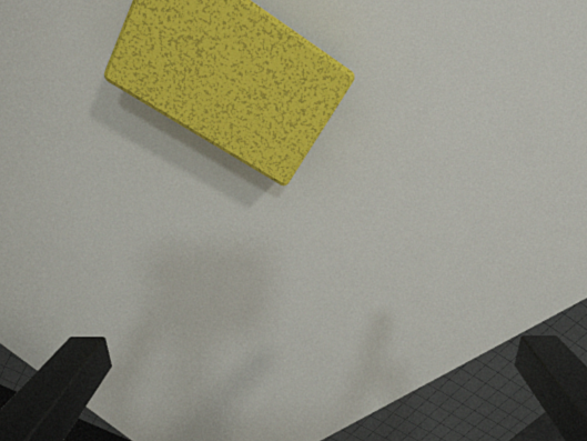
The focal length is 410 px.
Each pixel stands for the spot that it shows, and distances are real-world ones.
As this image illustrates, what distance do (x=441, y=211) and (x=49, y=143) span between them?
0.203 metres

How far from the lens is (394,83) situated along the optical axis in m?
0.196

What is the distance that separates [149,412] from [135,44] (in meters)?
0.235

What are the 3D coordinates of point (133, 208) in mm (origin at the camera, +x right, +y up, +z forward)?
(-85, 6, 225)

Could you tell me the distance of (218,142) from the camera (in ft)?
0.585

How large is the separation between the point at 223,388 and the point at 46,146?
0.581 feet

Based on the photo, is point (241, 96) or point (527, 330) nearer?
point (241, 96)

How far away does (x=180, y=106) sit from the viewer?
173 millimetres

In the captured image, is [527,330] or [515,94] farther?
[527,330]

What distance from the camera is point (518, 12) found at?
18.2 cm

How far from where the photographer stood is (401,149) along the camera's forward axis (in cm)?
20.7

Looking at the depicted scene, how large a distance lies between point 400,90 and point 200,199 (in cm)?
11.4

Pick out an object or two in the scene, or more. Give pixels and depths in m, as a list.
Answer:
- sponge (226, 70): 0.167 m

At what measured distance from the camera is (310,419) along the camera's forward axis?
281 mm

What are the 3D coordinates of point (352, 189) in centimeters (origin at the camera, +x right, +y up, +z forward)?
(3.1, 1.6, 21.6)

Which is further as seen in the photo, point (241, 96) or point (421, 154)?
point (421, 154)

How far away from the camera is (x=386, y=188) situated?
0.706 ft

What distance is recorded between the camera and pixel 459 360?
0.257m
